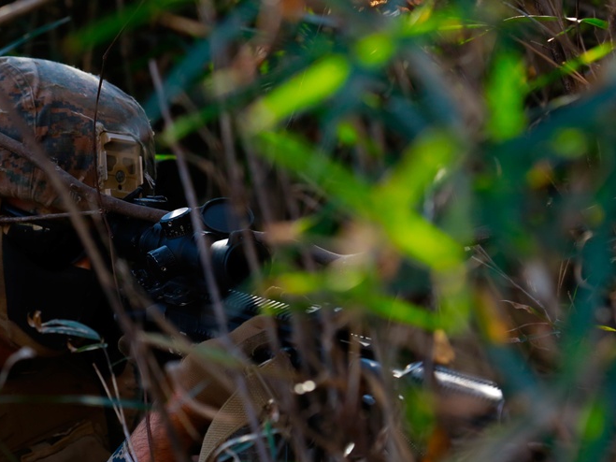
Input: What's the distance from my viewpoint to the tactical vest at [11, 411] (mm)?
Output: 1785 mm.
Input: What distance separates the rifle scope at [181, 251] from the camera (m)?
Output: 1.426 m.
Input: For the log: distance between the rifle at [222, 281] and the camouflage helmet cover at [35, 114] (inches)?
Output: 18.0 in.
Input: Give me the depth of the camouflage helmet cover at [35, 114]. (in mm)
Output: 1692 mm.
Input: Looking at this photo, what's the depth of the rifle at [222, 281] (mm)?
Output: 1342 mm.
